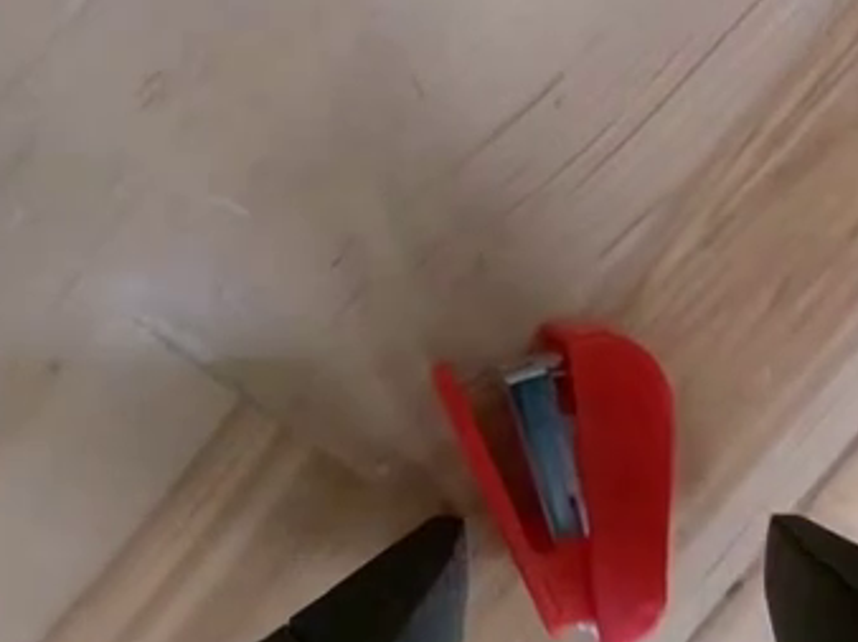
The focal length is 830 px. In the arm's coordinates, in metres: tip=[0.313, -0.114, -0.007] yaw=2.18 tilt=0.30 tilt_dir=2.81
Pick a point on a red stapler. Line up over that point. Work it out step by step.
Red stapler: at (587, 392)
Spot straight below the gripper: (628, 547)
Gap right in the picture ≈ -0.008 m
Gap up in the picture ≈ 0.022 m
Picture right, in the arm's axes = (cos(yaw), sin(yaw)) = (cos(2.18), sin(2.18)) = (-0.572, 0.820)
Picture up, in the arm's axes = (-sin(yaw), cos(yaw)) = (-0.820, -0.572)
Move = gap right × picture right + gap up × picture up = -0.008 × (-0.572, 0.820) + 0.022 × (-0.820, -0.572) = (-0.013, -0.019) m
Goal = tip + move = (0.313, -0.114) + (-0.013, -0.019) = (0.300, -0.133) m
Length of the move = √((-0.013)² + (-0.019)²) = 0.023 m
Already lined up (within 0.02 m)? 0.023 ≥ 0.02, so no
